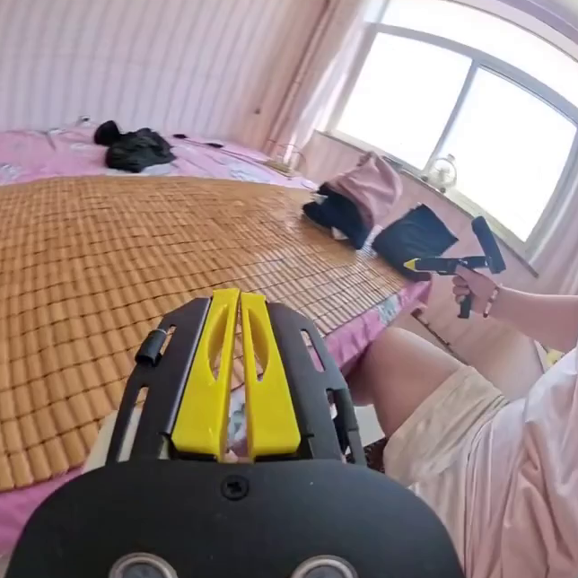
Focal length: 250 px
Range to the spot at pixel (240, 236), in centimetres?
63.6 cm
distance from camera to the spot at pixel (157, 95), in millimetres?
1232 mm
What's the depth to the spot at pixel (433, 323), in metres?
1.819 m
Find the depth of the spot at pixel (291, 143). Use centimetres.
202.0 cm
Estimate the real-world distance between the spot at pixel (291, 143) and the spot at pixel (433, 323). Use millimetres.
1883 mm
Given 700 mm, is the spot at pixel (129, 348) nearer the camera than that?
Yep
